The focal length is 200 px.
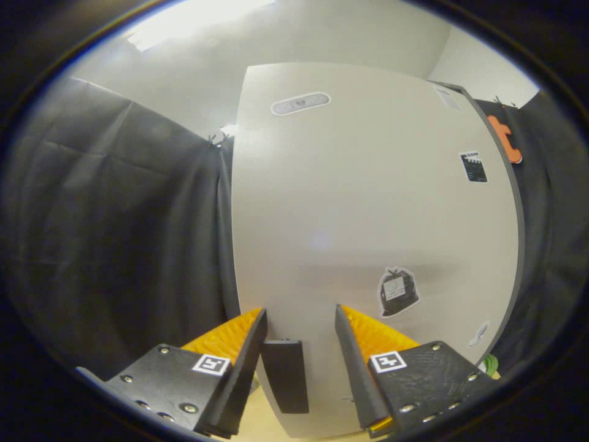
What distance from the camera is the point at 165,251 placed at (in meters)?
0.607

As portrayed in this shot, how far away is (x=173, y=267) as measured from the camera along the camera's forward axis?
0.628 m

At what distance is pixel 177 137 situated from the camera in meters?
0.688

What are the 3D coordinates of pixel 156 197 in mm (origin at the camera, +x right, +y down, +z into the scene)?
(-495, -102, 592)

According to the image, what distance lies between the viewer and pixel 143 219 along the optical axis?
21.00 inches

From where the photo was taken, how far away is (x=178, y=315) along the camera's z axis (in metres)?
0.577

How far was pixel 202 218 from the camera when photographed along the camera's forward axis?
0.831 m

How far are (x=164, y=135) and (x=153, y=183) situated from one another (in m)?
0.246

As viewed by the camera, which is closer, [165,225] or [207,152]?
[165,225]

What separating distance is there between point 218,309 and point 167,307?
0.882ft

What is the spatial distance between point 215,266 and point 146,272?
0.337 meters

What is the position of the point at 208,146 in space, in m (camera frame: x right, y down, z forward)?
(-0.455, -0.451, 0.923)

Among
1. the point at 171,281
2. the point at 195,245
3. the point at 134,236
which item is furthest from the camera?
the point at 195,245

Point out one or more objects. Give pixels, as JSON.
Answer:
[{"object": "shoe cabinet door", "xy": [360, 209]}, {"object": "dark flat handle", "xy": [285, 376]}]

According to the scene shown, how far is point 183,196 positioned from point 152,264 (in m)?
0.342

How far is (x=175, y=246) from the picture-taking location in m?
0.659

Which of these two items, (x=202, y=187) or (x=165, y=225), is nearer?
(x=165, y=225)

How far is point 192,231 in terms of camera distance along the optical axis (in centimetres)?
76.7
